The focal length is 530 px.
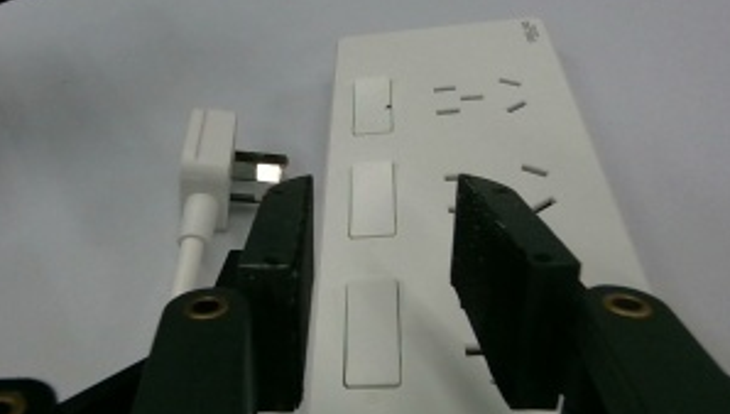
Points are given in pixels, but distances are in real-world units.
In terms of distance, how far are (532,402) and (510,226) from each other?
0.025 meters

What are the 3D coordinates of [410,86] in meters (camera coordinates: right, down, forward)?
(0.017, -0.045, 0.198)

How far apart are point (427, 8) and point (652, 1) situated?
0.107 meters

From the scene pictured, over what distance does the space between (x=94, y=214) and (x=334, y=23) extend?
15.3 cm

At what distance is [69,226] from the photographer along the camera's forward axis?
20.7cm

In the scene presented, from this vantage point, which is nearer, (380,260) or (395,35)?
(380,260)

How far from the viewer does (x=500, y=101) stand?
0.186m

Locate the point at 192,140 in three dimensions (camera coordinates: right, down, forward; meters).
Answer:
(-0.058, -0.022, 0.175)

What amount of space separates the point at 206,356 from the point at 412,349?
8.0 cm

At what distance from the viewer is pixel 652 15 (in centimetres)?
24.7

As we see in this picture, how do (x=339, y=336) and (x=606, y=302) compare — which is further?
(x=339, y=336)

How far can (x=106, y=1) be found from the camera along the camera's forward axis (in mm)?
330

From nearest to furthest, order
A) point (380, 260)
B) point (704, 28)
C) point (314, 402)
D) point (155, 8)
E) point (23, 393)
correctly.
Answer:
point (23, 393)
point (314, 402)
point (380, 260)
point (704, 28)
point (155, 8)

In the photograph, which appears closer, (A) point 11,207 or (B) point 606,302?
(B) point 606,302

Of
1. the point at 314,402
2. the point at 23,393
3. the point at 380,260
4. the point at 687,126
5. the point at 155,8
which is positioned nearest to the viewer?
the point at 23,393

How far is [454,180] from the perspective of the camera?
0.545ft

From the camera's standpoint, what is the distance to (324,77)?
0.249m

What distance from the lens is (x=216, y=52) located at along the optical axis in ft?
0.902

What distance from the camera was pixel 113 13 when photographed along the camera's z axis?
31.7 centimetres

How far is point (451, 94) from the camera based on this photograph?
0.630 feet

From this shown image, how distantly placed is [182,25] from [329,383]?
9.53 inches

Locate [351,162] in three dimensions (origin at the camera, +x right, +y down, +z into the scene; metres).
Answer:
(-0.005, -0.015, 0.176)

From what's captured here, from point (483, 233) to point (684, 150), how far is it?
5.68 inches
